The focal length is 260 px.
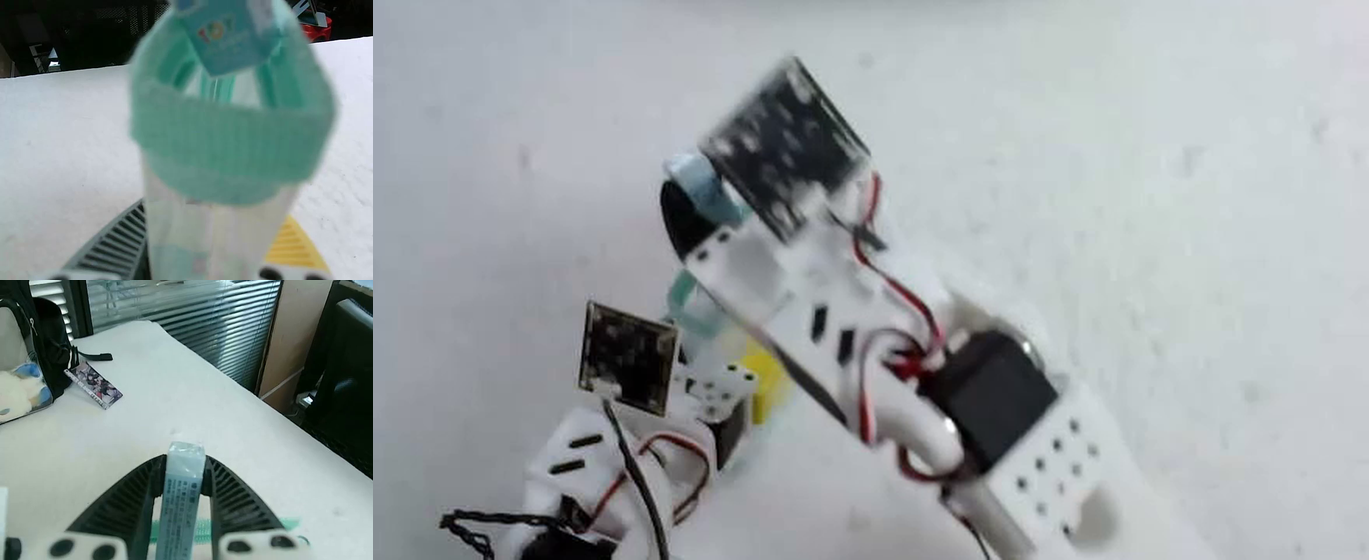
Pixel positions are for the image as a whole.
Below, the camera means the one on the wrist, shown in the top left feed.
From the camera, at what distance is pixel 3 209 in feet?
0.855

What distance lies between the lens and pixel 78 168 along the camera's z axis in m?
0.300

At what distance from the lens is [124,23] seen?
549 millimetres

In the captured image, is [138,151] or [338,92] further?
[338,92]

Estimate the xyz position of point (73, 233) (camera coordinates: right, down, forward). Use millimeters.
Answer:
(-105, 86, 246)

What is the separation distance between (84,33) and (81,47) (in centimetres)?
3.6

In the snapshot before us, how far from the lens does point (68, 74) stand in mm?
438

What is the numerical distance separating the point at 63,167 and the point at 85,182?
37 mm

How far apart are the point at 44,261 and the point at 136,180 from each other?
0.358 feet

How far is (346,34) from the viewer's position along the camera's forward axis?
5.281 feet

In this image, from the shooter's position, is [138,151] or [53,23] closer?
[138,151]

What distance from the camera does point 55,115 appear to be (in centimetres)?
36.4

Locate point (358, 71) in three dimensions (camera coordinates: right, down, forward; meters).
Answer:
(0.308, -0.125, 0.474)

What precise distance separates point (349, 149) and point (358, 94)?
0.141 metres

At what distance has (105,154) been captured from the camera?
0.316 meters

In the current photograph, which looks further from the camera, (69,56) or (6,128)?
(69,56)

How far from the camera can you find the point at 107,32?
1.837ft
